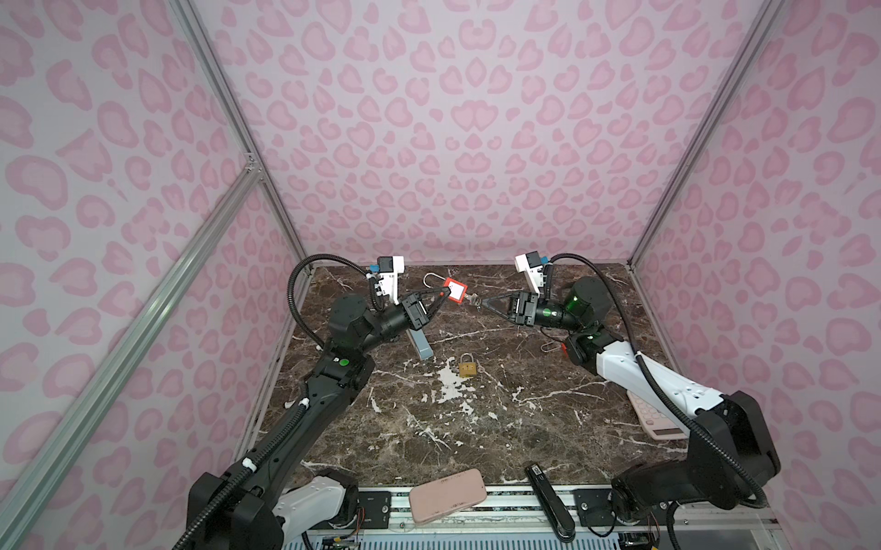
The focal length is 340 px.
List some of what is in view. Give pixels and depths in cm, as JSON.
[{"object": "brass padlock", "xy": [466, 369], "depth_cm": 95.2}, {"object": "black handheld device", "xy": [558, 514], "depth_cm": 70.2}, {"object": "pink smartphone", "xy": [439, 498], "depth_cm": 74.9}, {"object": "diagonal aluminium frame bar", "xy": [104, 372], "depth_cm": 53.5}]
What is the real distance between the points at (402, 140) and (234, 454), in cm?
93.0
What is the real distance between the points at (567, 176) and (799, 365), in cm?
69.0
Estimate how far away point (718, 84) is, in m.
0.82
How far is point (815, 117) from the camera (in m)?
0.65
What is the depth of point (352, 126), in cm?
90.2
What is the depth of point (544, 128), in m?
0.91
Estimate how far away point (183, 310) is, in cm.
73.1
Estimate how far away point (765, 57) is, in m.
0.74
